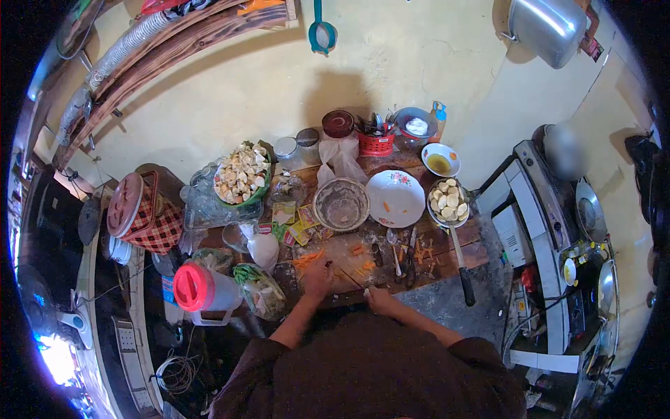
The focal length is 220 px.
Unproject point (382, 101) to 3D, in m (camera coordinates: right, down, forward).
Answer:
(0.153, -0.365, 0.698)

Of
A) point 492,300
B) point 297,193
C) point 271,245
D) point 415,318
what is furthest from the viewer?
point 492,300

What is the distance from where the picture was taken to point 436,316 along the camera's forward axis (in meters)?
1.227

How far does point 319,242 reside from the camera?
0.686 m

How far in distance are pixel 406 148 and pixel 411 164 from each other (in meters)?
0.067

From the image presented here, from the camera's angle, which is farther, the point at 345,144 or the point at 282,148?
the point at 282,148

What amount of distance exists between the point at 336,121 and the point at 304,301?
540 millimetres

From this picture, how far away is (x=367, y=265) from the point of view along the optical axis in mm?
637

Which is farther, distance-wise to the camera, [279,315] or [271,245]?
[271,245]

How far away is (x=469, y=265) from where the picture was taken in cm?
65.2

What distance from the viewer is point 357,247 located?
2.176 feet

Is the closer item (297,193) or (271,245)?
(271,245)

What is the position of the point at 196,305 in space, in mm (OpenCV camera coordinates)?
(-356, 252, 403)

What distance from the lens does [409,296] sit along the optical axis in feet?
4.291

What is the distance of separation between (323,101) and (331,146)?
0.193 metres

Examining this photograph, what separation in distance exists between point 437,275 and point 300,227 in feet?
1.598

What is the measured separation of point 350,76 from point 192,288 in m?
0.752

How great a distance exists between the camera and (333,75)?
0.580 meters

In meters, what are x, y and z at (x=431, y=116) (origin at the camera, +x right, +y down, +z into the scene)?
(0.352, -0.335, 0.722)

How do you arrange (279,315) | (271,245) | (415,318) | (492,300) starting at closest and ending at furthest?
(415,318) → (279,315) → (271,245) → (492,300)

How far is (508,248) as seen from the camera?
1339 millimetres

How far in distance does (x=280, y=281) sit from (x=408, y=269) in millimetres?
411

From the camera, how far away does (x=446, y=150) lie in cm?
77.9
